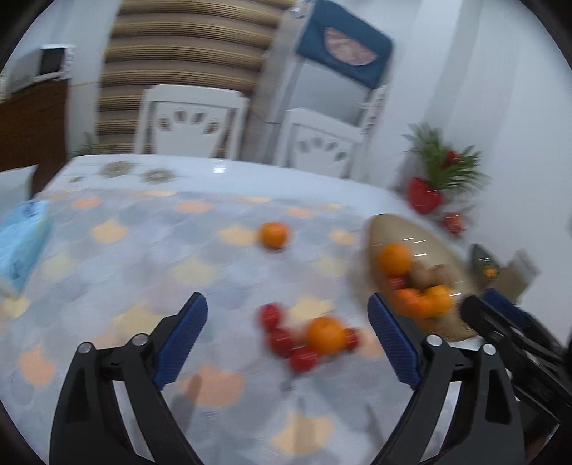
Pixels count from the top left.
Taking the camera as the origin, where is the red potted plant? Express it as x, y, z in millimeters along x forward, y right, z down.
(589, 569, -234)

